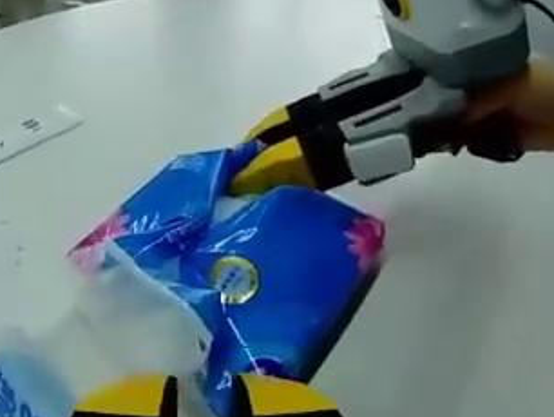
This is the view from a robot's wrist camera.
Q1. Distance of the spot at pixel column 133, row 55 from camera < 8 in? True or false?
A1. false

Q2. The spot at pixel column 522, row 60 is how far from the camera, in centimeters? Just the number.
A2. 17.1

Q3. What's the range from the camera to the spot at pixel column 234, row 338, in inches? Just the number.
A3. 5.0

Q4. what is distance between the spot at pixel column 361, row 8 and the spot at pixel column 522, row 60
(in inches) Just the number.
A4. 37.7

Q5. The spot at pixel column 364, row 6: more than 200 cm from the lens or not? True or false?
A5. false

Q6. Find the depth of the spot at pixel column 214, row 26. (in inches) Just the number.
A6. 23.7

